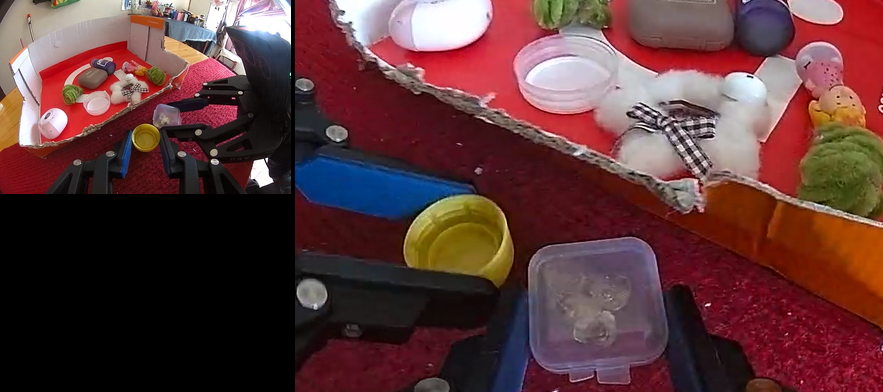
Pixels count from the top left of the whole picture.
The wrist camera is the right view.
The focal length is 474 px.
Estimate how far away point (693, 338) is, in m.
0.089
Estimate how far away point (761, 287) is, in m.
0.129
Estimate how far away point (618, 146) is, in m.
0.148
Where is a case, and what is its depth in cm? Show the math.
Pixel: (597, 316)
Opposite edges: (529, 319), (664, 307)
Size in the image = sqrt((664 - 529)**2 + (319 - 307)**2) = 136 px
True size ~ 3.0 cm
Distance = focal length * true size / size in the image = 474 * 3.0 / 136 = 10.5 cm
